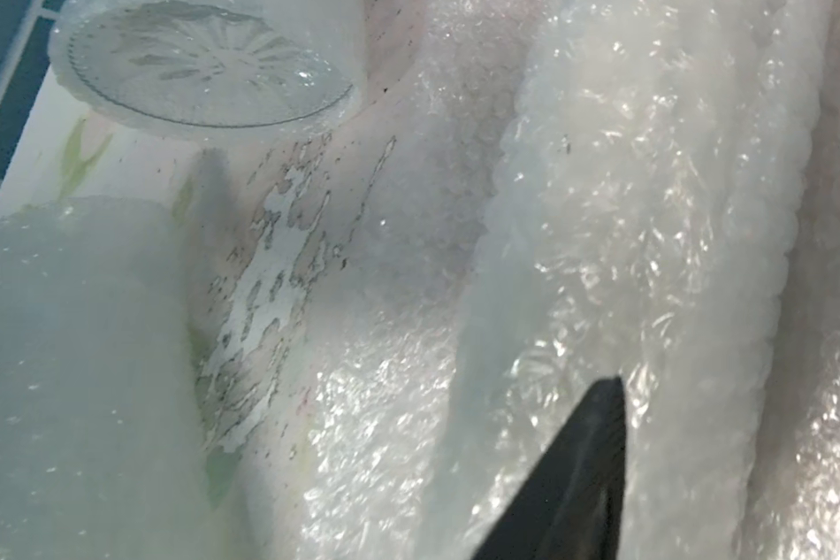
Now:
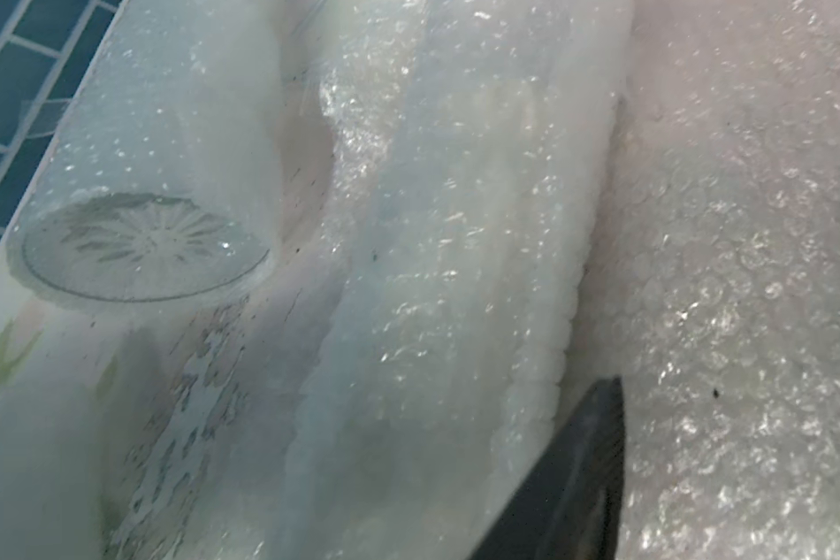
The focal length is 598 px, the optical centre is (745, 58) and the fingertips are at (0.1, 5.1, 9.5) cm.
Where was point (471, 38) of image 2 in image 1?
out of view
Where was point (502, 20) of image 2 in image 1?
out of view
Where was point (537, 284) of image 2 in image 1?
[752, 205]
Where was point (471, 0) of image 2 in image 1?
out of view
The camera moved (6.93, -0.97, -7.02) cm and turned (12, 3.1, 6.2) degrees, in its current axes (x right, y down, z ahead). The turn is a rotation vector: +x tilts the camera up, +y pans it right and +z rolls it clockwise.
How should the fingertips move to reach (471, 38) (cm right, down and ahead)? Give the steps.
Match in image 1: out of view, so can't triangulate
Estimated depth ≈ 21.0 cm
Right of the camera = (x − centre x) × depth ÷ focal length = (471 − 745) × 21.0 ÷ 598 = -9.6 cm
Down from the camera = (y − centre y) × depth ÷ focal length = (38 − 58) × 21.0 ÷ 598 = -0.7 cm
From the fingertips = (right, down, depth) − fingertips = (-9.6, -0.7, 21.0) − (0.1, 5.1, 9.5) = (-9.7, -5.8, 11.5) cm
Would closing now pinch that exact spot? no
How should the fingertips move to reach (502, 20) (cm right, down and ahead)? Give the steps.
Match in image 1: out of view, so can't triangulate
Estimated depth ≈ 21.5 cm
Right of the camera = (x − centre x) × depth ÷ focal length = (502 − 745) × 21.5 ÷ 598 = -8.7 cm
Down from the camera = (y − centre y) × depth ÷ focal length = (20 − 58) × 21.5 ÷ 598 = -1.4 cm
From the fingertips = (right, down, depth) − fingertips = (-8.7, -1.4, 21.5) − (0.1, 5.1, 9.5) = (-8.8, -6.5, 12.0) cm
Would closing now pinch that exact spot? no
